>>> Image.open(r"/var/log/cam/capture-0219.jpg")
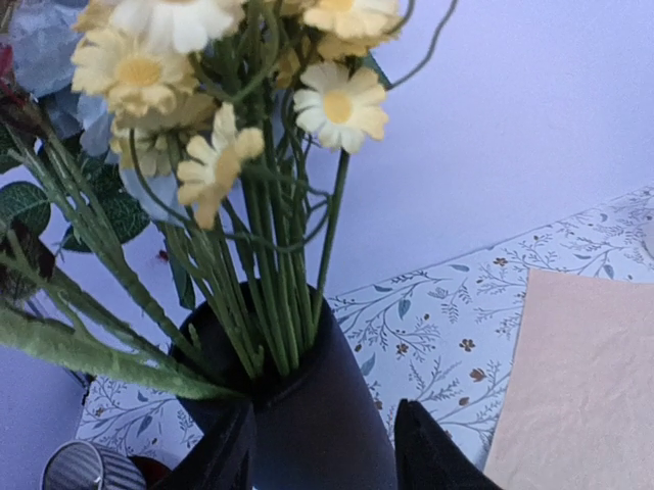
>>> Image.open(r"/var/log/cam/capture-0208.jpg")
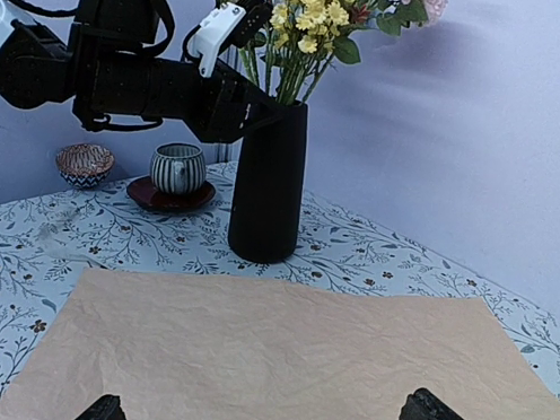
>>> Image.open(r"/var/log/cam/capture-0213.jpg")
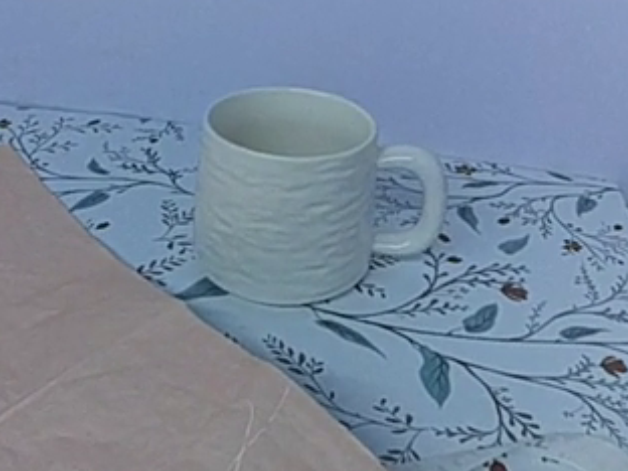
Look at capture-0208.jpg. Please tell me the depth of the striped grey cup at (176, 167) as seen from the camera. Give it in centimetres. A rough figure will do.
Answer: The distance from the camera to the striped grey cup at (176, 167) is 62 centimetres.
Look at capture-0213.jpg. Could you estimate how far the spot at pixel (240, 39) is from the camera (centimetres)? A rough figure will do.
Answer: The spot at pixel (240, 39) appears at a camera distance of 49 centimetres.
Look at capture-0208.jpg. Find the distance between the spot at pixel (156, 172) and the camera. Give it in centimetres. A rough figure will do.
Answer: As far as I can tell, the spot at pixel (156, 172) is 64 centimetres from the camera.
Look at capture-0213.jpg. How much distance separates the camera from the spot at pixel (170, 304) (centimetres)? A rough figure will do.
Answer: The camera is separated from the spot at pixel (170, 304) by 32 centimetres.
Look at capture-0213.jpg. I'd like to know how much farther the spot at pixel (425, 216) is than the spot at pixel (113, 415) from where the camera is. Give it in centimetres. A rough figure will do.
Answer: Depth-wise, the spot at pixel (425, 216) exceeds the spot at pixel (113, 415) by 9 centimetres.
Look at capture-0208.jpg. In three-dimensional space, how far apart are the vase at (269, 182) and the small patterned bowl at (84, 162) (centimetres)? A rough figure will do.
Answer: A straight line from the vase at (269, 182) to the small patterned bowl at (84, 162) would be 45 centimetres long.
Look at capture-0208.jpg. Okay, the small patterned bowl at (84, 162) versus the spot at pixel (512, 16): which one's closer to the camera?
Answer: Checking the small patterned bowl at (84, 162) against the spot at pixel (512, 16), the one with less depth is the spot at pixel (512, 16).
